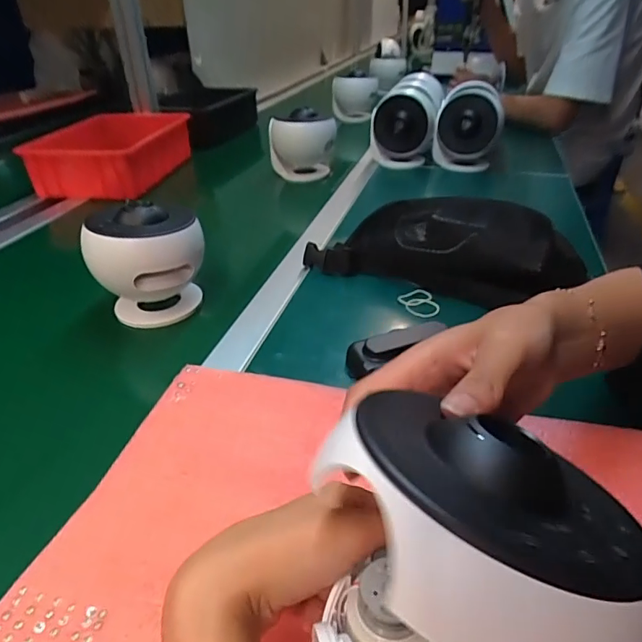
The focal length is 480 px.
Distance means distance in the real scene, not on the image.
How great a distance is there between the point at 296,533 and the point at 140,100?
3.604 ft

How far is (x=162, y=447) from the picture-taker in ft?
1.134

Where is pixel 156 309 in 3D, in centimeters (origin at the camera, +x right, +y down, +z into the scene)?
(-18.0, -1.2, 52.8)

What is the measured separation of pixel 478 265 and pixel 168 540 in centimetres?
39.3

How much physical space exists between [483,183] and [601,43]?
1.235 ft

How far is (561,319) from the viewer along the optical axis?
0.856ft

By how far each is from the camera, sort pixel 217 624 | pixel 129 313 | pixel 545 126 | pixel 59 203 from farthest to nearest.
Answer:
pixel 545 126
pixel 59 203
pixel 129 313
pixel 217 624

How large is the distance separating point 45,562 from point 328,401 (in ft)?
0.698

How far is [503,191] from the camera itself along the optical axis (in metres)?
0.898

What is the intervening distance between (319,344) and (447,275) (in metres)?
0.170

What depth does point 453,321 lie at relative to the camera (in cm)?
50.8

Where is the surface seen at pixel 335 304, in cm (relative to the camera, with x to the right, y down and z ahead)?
(1.6, -1.8, 53.8)

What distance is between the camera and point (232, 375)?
1.347 ft

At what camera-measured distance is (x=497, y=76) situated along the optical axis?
134.5cm

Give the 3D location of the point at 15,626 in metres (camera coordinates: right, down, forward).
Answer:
(-0.161, 0.161, 0.254)

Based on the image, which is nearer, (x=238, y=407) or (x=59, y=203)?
(x=238, y=407)

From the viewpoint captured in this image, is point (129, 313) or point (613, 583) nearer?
point (613, 583)

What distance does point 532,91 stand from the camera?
1120 millimetres

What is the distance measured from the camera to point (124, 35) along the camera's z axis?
0.970 metres

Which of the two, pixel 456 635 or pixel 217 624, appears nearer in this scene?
pixel 456 635

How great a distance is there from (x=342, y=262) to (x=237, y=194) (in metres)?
0.842

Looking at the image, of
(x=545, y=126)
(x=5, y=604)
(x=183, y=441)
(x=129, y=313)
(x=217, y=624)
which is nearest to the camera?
(x=217, y=624)

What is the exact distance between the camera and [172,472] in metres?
0.331
